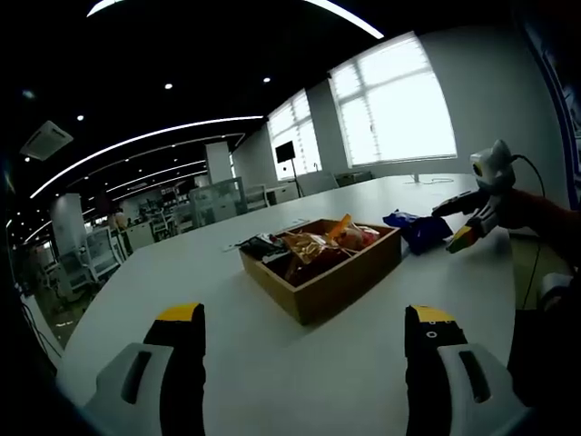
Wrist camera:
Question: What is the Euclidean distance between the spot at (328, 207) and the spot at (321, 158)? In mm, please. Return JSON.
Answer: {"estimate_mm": 2772}

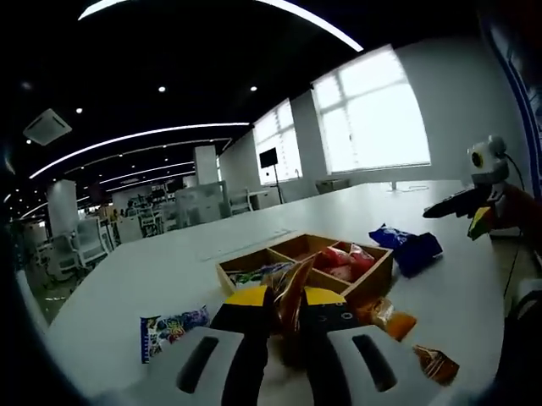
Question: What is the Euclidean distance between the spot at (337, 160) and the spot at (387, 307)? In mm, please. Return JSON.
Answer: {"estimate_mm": 2928}

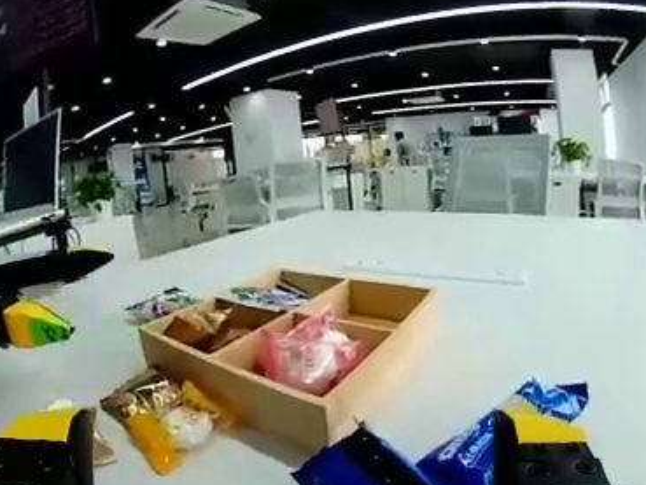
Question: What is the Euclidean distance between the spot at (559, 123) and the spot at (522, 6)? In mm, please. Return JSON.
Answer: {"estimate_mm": 2137}

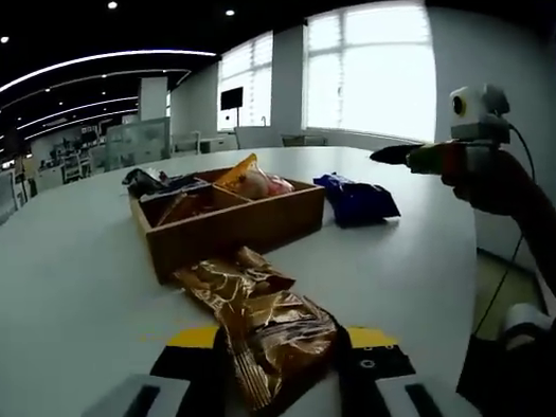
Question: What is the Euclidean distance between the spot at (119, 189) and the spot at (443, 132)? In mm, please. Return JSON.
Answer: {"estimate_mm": 2425}

